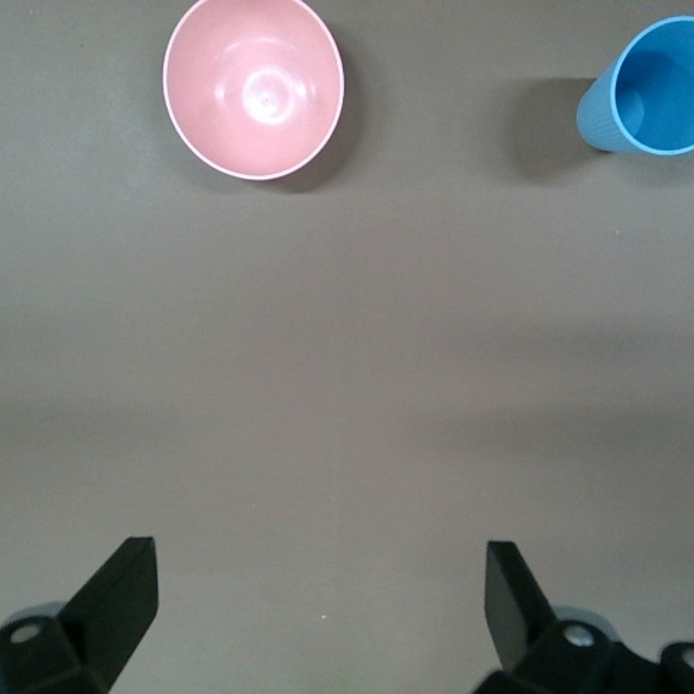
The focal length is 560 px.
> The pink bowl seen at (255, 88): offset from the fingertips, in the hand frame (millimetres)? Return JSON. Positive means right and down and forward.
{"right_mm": -75, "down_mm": -237, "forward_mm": 321}
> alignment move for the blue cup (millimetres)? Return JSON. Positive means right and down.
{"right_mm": 245, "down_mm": -225}
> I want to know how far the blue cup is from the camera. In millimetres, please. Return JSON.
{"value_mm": 424}
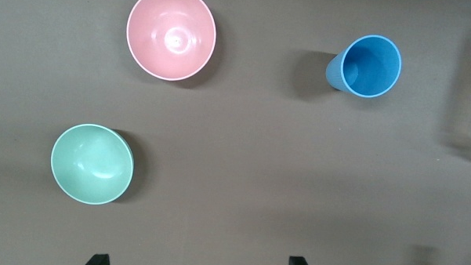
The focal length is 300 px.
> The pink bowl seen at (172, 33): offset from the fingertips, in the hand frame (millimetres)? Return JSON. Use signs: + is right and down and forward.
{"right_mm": -67, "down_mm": -215, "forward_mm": 361}
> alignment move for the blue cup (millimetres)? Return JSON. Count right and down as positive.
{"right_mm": 247, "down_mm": -158}
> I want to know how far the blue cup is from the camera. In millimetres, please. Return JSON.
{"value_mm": 478}
